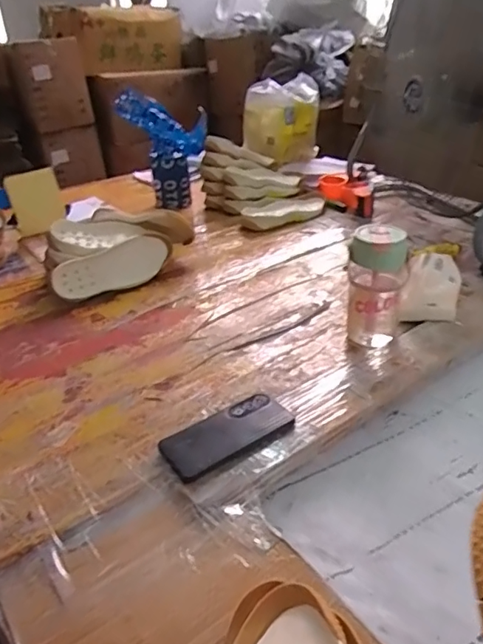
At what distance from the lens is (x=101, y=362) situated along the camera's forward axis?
2.720 ft

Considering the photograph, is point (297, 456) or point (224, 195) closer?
point (297, 456)

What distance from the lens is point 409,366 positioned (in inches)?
30.01

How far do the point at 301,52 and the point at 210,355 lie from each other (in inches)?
89.10

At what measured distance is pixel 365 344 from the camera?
85.2cm

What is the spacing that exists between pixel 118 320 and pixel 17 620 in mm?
536

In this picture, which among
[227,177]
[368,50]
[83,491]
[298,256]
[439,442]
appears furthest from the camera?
[368,50]

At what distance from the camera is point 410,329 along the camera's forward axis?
85.5 centimetres

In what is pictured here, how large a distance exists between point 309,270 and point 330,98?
1876mm

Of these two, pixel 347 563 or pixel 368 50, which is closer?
pixel 347 563

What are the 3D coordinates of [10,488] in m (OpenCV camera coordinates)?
(-0.276, 0.199, 0.615)

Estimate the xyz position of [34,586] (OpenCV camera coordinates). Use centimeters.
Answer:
(-20.7, 26.4, 51.3)

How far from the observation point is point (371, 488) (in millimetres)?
647

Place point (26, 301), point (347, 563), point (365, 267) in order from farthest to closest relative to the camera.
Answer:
point (26, 301)
point (365, 267)
point (347, 563)

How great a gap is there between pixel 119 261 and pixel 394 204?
0.783 meters

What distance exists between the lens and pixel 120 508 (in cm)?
58.7

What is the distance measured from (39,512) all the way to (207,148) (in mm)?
1107

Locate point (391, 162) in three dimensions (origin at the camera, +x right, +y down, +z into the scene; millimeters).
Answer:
(498, -527, 1701)

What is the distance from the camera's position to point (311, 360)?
2.654 ft

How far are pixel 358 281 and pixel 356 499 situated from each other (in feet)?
1.088

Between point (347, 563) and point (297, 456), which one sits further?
point (297, 456)

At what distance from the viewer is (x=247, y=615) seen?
0.413 metres

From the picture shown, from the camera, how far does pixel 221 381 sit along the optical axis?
0.772 m
